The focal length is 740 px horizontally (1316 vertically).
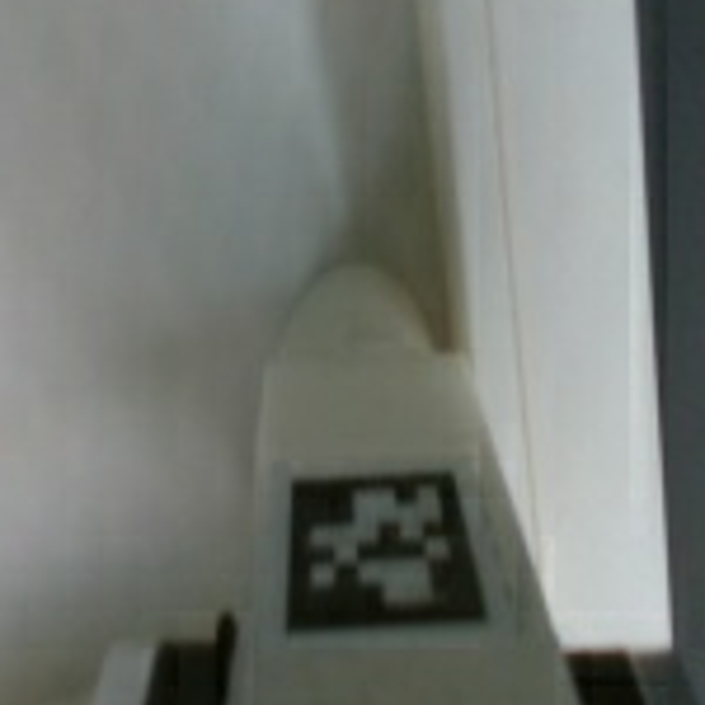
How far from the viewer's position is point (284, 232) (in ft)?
0.452

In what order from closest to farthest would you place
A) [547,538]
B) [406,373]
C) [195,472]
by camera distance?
[406,373] → [547,538] → [195,472]

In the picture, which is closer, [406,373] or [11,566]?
[406,373]

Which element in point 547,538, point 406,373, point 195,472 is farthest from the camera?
point 195,472

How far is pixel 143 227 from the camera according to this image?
0.136 metres

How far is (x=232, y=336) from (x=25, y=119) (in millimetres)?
43

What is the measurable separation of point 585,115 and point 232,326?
6.7 centimetres

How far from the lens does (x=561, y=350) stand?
0.117m

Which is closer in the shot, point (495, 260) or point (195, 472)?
point (495, 260)

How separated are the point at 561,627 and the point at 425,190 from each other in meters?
0.049

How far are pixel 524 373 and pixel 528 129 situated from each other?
0.072 ft

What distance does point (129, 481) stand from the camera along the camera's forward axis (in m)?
0.144

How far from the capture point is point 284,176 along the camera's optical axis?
0.136 metres

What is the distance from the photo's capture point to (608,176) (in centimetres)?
11.3

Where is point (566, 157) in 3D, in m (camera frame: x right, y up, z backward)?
(0.032, 0.017, -0.112)

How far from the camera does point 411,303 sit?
0.140 meters

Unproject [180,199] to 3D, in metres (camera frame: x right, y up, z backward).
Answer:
(-0.032, 0.016, -0.135)

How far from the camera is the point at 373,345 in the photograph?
0.106m

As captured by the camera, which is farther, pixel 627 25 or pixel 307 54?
pixel 307 54

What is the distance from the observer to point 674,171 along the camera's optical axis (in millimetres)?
144

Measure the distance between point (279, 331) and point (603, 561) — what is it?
0.062 metres

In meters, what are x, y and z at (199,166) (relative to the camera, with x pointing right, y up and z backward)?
(-0.028, 0.019, -0.134)
